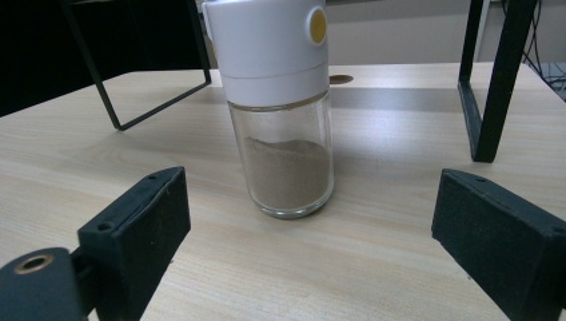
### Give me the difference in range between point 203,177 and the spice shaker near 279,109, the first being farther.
12.3 cm

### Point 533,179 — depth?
24.8 cm

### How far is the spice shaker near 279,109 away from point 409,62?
137.7 cm

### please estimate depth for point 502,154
28.3 cm

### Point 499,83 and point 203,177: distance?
28.4 cm

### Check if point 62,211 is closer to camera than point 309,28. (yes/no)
no

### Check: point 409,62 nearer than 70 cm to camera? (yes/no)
no

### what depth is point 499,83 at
23.5 cm

